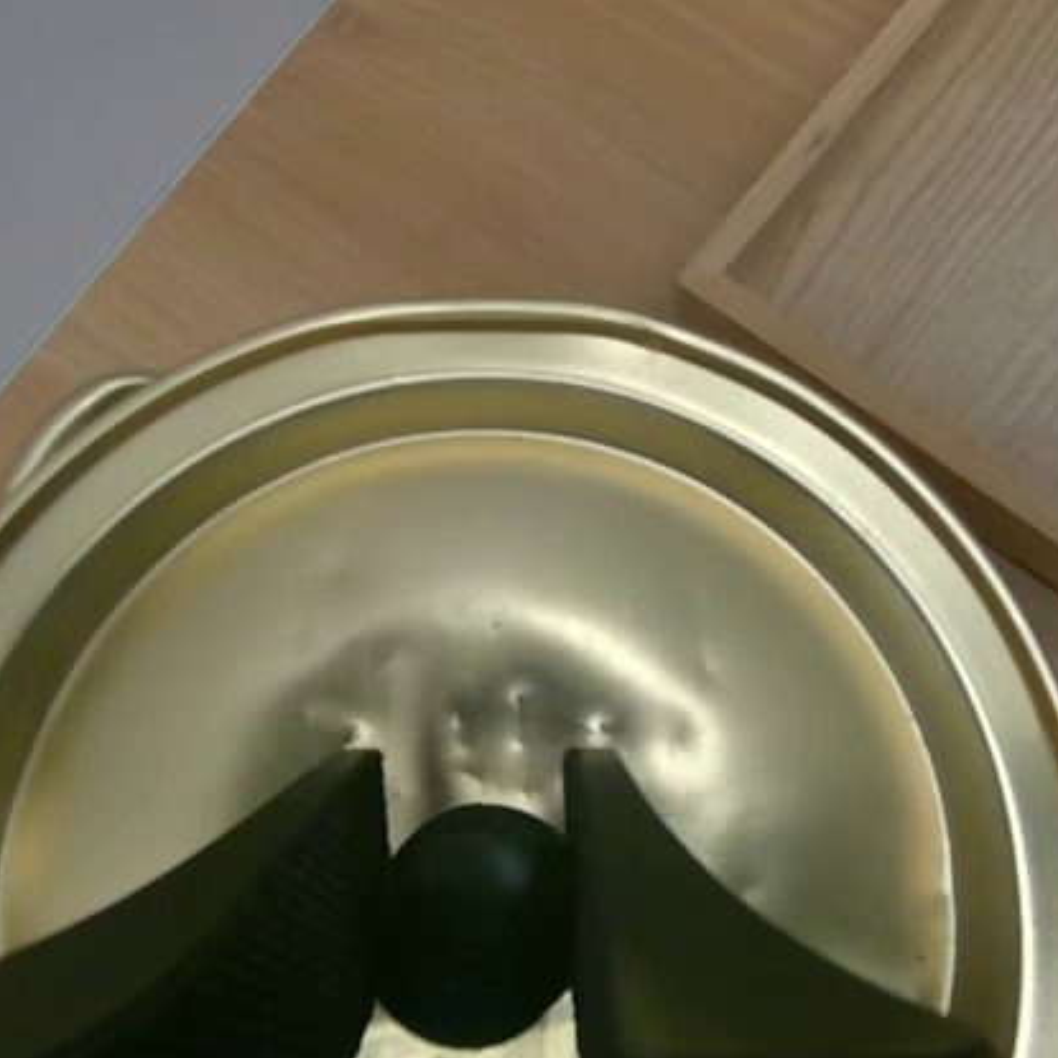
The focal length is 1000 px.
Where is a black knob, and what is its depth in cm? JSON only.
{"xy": [475, 919], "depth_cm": 11.5}
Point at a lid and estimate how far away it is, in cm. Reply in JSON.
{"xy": [511, 574], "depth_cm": 15.4}
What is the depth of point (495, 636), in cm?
15.2
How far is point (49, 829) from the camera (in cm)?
14.6
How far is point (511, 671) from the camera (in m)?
0.151
